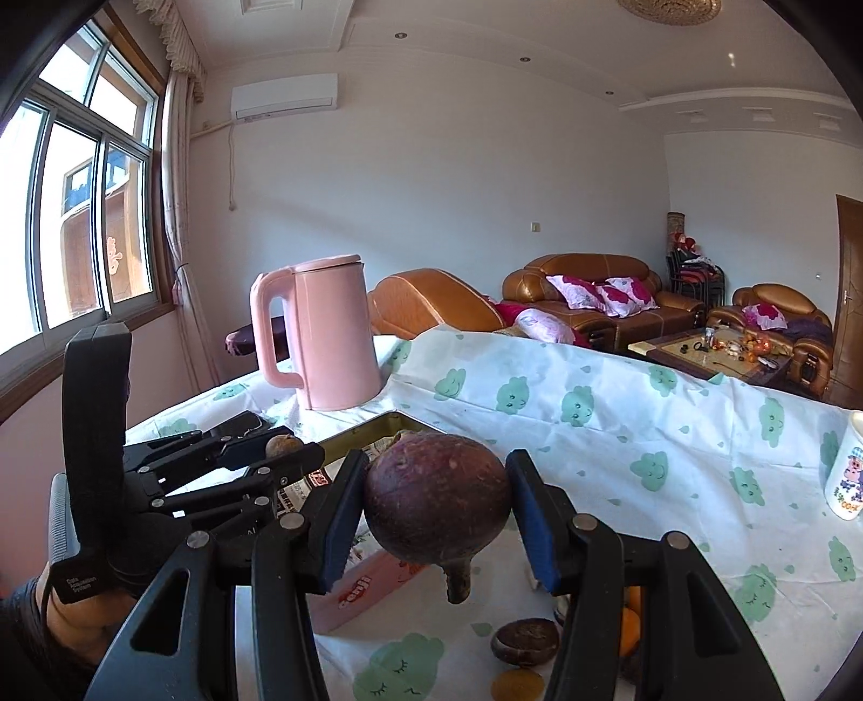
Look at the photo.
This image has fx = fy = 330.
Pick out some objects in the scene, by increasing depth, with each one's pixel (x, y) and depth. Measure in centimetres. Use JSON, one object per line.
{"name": "dark brown dried fruit", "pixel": [430, 498], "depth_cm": 8.9}
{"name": "dark brown dried fruit", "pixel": [534, 641], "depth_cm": 13.2}
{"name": "pink tin box", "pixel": [371, 573], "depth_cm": 18.0}
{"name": "pink electric kettle", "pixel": [331, 346], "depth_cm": 44.6}
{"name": "pink floral pillow", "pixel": [538, 324], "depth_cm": 143.0}
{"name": "wooden coffee table", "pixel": [676, 351], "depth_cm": 149.6}
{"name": "brown leather sofa", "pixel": [406, 304], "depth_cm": 154.1}
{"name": "pink floral pillow", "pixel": [579, 294], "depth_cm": 232.1}
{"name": "pink floral pillow", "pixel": [618, 303], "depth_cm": 240.5}
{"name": "brown leather sofa", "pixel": [528, 284], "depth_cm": 253.9}
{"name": "pink floral pillow", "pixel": [634, 288], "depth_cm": 263.9}

